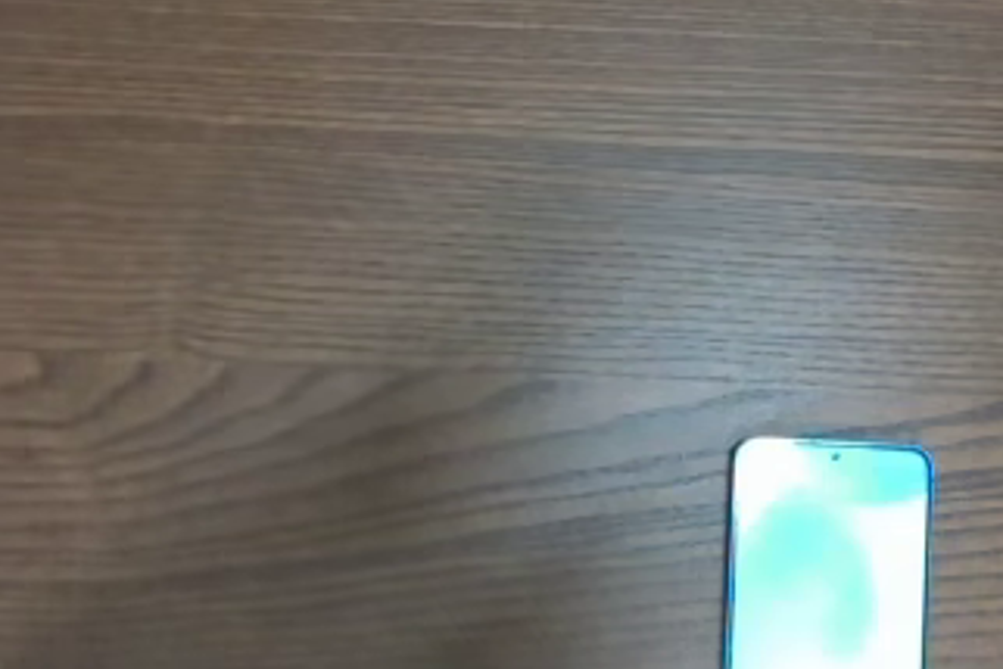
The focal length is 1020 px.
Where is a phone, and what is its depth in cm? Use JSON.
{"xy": [833, 496], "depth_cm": 37.5}
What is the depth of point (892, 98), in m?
0.394
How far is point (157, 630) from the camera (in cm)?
36.3
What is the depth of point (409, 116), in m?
0.379
